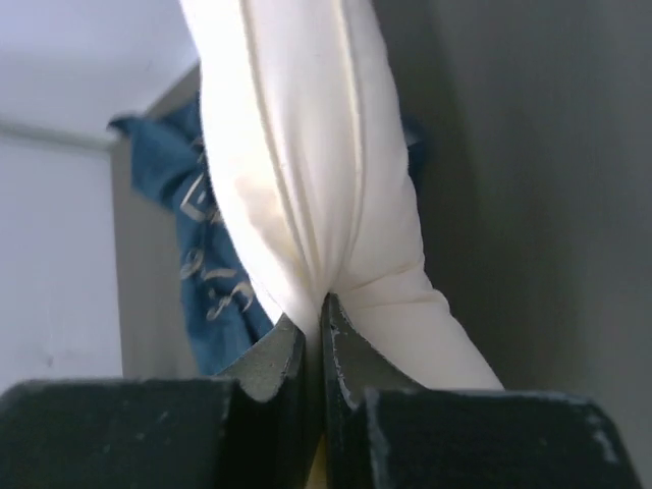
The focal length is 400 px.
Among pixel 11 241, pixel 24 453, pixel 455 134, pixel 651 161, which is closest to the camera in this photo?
pixel 24 453

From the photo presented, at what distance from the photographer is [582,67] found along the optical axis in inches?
10.95

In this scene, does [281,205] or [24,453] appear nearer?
[24,453]

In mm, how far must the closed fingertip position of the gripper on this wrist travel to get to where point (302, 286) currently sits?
23

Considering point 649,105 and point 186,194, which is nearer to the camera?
point 649,105

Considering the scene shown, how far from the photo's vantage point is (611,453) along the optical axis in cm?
3.1

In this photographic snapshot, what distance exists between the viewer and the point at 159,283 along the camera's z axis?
723 mm

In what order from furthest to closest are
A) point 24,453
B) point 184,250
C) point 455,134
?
1. point 184,250
2. point 455,134
3. point 24,453

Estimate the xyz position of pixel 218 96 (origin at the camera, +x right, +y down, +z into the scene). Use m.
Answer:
(-0.040, -0.056, 0.147)

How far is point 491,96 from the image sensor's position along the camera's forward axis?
1.055ft

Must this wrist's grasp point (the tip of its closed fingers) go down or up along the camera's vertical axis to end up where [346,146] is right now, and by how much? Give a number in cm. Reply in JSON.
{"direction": "up", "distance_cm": 5.7}

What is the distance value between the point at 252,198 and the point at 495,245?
0.798 feet

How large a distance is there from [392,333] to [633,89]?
24.9 centimetres

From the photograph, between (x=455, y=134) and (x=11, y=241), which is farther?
(x=11, y=241)

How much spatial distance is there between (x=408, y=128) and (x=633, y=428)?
283mm

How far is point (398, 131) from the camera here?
0.521ft

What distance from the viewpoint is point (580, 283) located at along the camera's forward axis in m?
0.279

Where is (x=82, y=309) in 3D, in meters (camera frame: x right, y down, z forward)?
(-0.521, 0.131, 0.845)

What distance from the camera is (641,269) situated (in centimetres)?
25.6

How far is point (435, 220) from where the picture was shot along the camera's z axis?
0.354 m

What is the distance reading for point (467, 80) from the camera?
0.336m

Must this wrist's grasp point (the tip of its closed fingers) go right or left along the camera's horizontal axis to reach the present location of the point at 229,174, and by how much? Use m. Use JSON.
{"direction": "left", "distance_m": 0.031}

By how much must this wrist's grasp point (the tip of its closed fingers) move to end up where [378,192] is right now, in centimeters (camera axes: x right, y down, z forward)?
(2.3, -4.1, 0.2)

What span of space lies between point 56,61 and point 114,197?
30.1 centimetres

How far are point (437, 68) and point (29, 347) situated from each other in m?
0.875

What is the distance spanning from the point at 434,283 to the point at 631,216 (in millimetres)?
150

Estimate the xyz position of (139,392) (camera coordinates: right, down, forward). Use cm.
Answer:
(-1.6, 1.2, 3.3)
